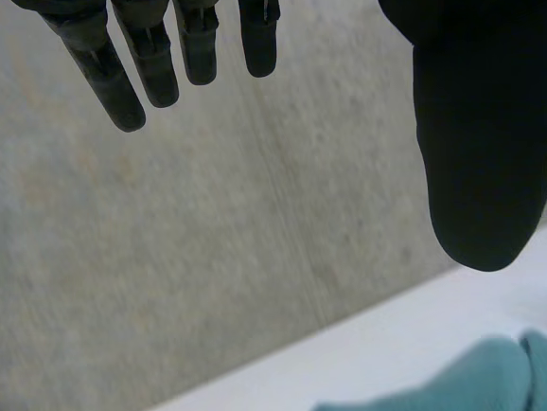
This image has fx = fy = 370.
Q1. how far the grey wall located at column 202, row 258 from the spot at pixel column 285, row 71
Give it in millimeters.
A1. 379 millimeters or so.

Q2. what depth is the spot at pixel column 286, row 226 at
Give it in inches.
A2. Roughly 27.6 inches.

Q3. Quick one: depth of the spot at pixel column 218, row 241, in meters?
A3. It's 0.668 meters away.

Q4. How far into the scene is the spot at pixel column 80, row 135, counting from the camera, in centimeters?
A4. Maybe 61.0 centimeters.

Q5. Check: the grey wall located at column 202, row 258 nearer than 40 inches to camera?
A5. Yes

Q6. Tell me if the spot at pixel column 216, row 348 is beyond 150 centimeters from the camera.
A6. No

